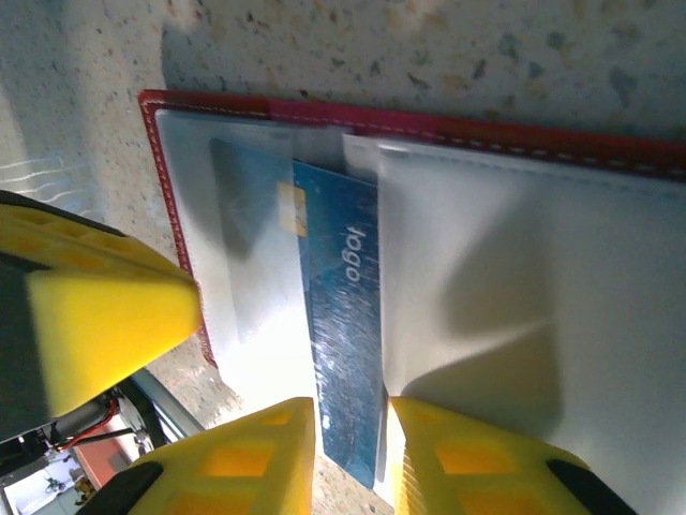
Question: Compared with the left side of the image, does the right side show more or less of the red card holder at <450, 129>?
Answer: more

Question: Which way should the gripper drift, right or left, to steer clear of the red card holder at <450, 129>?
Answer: left

